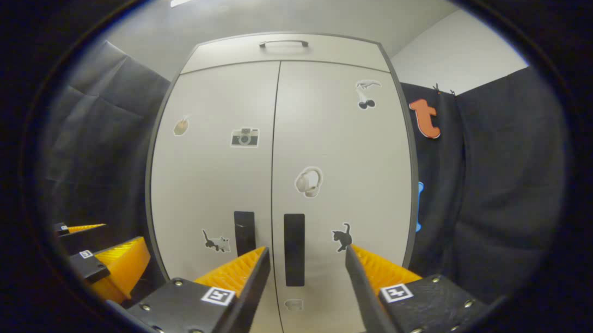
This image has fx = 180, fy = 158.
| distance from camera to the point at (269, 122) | 26.7 centimetres |
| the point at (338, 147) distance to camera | 25.5 centimetres |
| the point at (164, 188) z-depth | 24.7 centimetres |
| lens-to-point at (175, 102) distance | 28.5 centimetres |
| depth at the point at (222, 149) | 25.9 centimetres |
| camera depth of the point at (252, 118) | 26.9 centimetres |
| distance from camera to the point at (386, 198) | 23.6 centimetres |
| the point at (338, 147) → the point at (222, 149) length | 18.1 centimetres |
